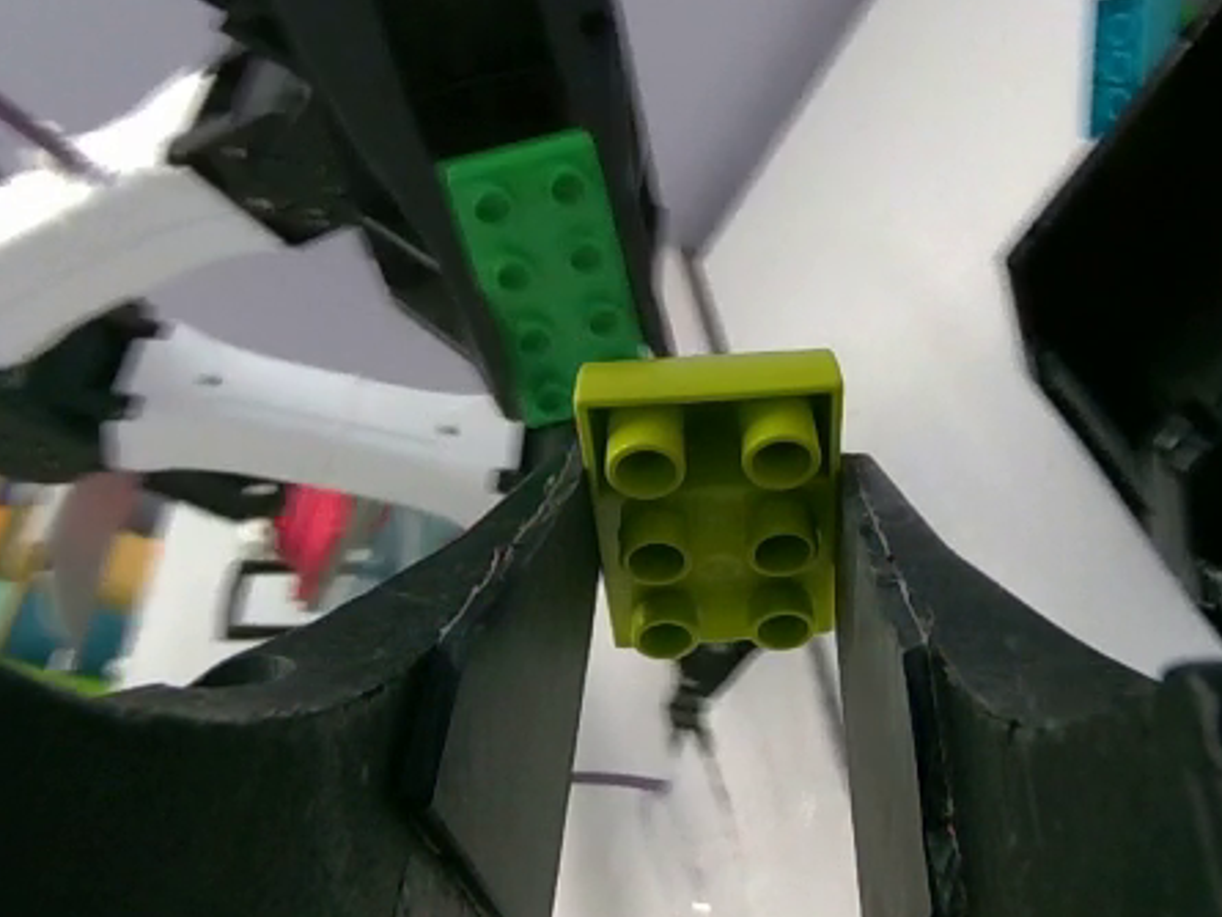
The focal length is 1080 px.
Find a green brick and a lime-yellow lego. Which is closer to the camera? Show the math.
Green brick: pixel (531, 201), depth ≈ 23.2 cm
Lime-yellow lego: pixel (709, 451), depth ≈ 14.0 cm
Compare the depths: 14.0 < 23.2
Closer: lime-yellow lego
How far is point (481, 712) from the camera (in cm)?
8.3
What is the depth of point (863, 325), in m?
0.630
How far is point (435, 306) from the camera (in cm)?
25.5
